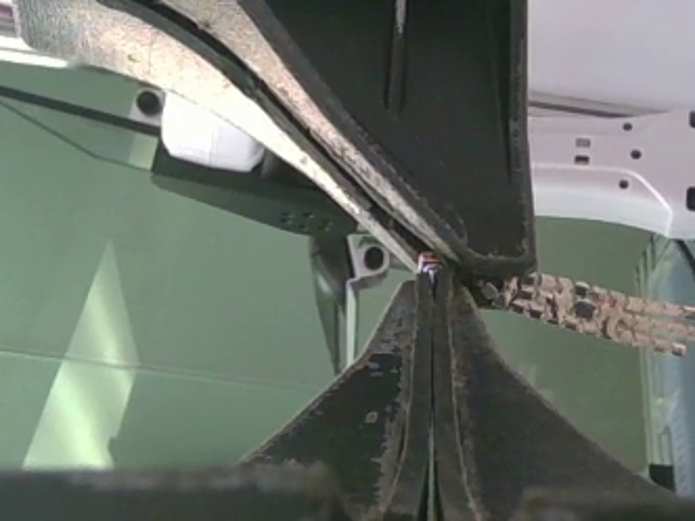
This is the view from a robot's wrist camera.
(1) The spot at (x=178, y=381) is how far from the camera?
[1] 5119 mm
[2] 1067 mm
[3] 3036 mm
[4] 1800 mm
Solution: 4
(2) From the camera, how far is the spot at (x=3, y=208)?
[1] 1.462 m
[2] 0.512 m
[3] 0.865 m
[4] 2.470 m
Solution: 1
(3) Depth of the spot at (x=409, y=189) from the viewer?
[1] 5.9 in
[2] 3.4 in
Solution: 1
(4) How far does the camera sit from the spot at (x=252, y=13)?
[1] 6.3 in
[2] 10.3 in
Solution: 1
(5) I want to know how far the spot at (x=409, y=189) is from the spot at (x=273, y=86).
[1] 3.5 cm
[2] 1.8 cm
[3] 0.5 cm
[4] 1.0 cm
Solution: 1
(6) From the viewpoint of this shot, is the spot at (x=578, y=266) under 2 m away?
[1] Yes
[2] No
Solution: 1
